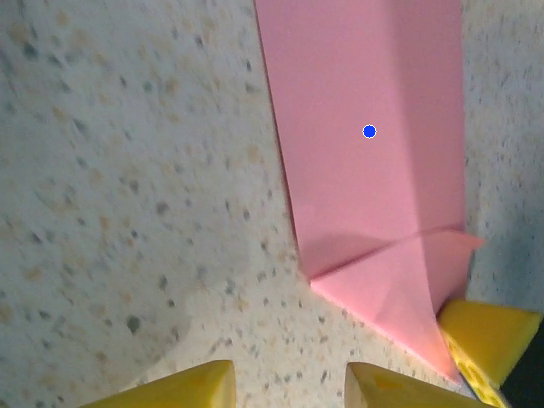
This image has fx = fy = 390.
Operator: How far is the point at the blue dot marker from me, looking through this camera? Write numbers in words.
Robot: Fourteen centimetres
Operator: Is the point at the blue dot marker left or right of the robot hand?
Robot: Right
